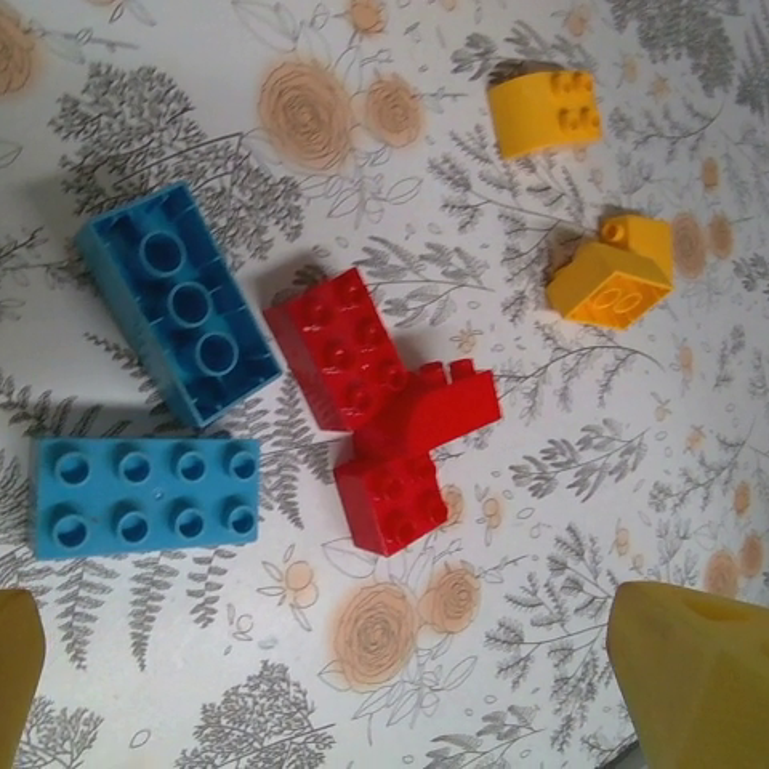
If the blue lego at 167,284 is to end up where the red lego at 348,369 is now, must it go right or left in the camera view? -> right
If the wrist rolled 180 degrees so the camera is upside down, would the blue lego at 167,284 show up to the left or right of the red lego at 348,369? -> right
